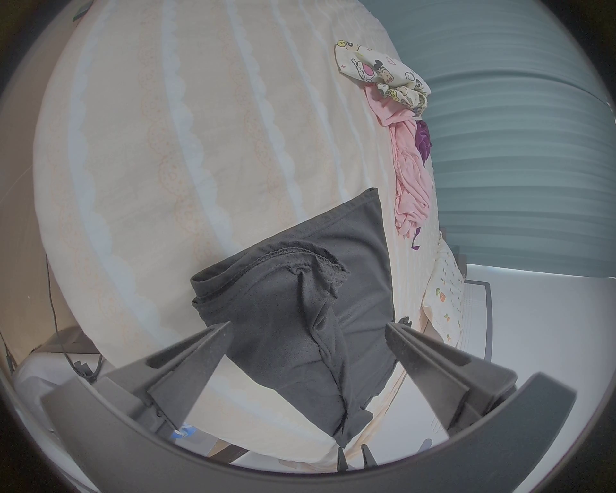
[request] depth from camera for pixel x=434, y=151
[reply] ~1.040 metres.
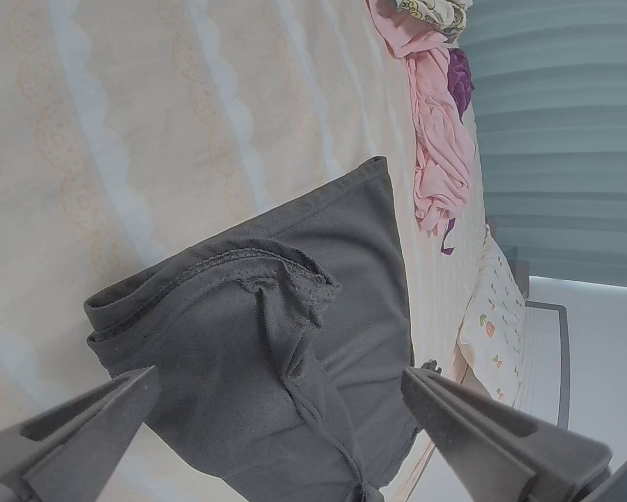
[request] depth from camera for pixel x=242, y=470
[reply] ~0.151 metres.
